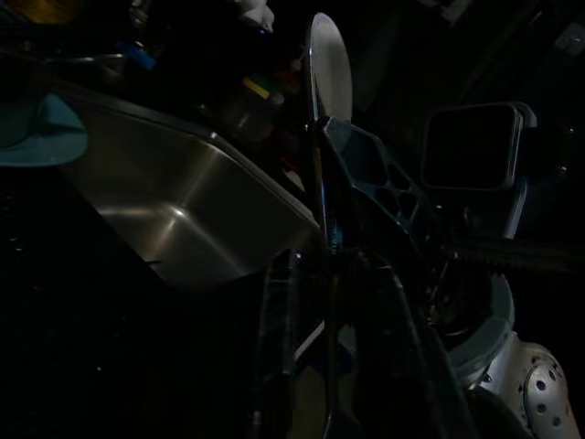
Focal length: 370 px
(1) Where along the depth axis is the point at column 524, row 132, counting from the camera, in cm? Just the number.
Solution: 17.0
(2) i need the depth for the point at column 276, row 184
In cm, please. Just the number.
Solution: 77.8
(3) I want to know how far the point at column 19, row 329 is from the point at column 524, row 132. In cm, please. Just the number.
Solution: 23.9
